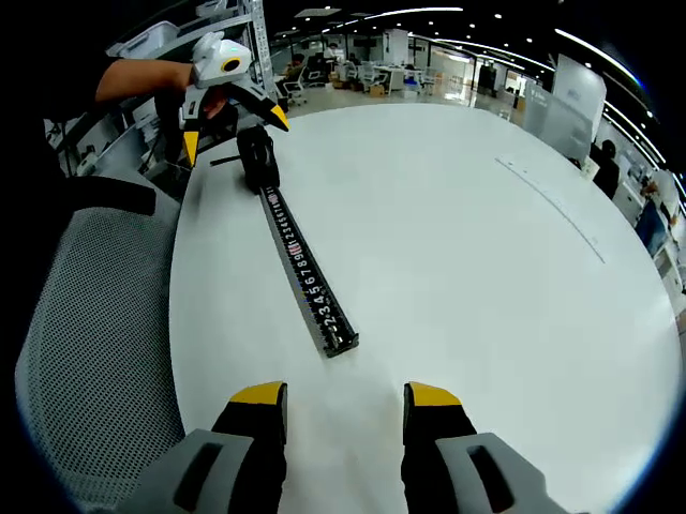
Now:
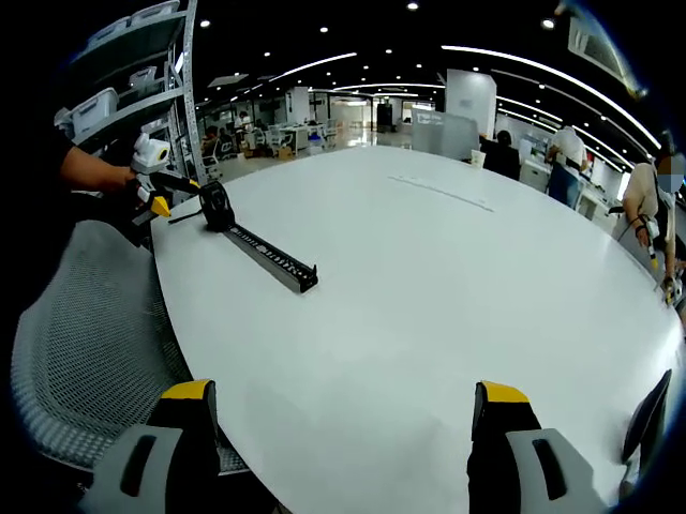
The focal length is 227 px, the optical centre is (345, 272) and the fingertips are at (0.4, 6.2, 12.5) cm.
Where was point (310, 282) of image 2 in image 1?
[346, 347]
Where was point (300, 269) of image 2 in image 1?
[337, 320]
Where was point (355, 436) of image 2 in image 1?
out of view
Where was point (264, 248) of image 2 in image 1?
[298, 251]
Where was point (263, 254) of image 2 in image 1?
[293, 263]
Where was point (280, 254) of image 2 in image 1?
[316, 272]
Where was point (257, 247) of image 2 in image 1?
[290, 245]
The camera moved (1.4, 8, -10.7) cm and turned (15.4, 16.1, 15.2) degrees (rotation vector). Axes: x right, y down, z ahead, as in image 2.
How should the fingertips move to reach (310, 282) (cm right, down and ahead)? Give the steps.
Match in image 1: (346, 347)
Lens distortion: small
With the camera's turn undone = (346, 347) rotated by (-15.4, -16.1, -15.2) degrees = (309, 432)
Parallax in y = 432 - 282 = 150 px
Pixels from centre = 432 - 272 = 160 px
Depth = (focal length * move down - pixels from centre * move ahead) / parallax = (227 * 8 - 160 * (-10.7)) / 150 = (1816 - (-1712)) / 150 = 3528 / 150 = 23.5 cm
Right of the camera = (x - centre x) * depth / focal length = (310 - 345) * 23.5 / 227 = -3.6 cm
Down from the camera = (y - centre y) * depth / focal length = (282 - 272) * 23.5 / 227 = 1.0 cm
From the fingertips = (right, down, depth) - fingertips = (-3.6, 1.0, 23.5) - (0.4, 6.2, 12.5) = (-4.0, -5.2, 11.0) cm
Would the fingertips close on that exact spot? no
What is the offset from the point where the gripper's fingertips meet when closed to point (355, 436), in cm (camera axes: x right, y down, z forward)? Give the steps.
Match in image 1: out of view, so can't triangulate
Depth by eye ~ 13.2 cm
Right of the camera ~ 0.7 cm
Down from the camera ~ 11.8 cm
From the fingertips = (right, down, depth) - fingertips = (0.7, 11.8, 13.2) - (0.4, 6.2, 12.5) = (0.3, 5.6, 0.7) cm
Would the fingertips close on that exact spot? no
